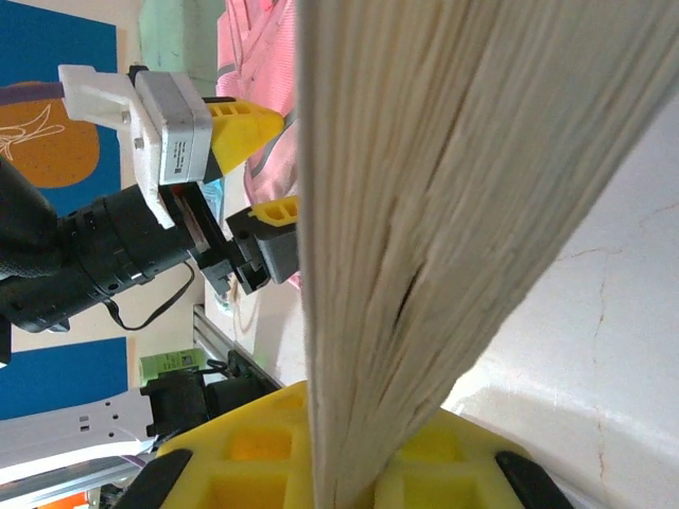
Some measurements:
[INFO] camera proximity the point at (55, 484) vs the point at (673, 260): The point at (673, 260).
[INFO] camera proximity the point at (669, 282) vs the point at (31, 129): The point at (669, 282).
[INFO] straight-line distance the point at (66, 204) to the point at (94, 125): 13.8 centimetres.
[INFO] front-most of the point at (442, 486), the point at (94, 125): The point at (442, 486).
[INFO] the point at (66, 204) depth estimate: 68.0 centimetres.
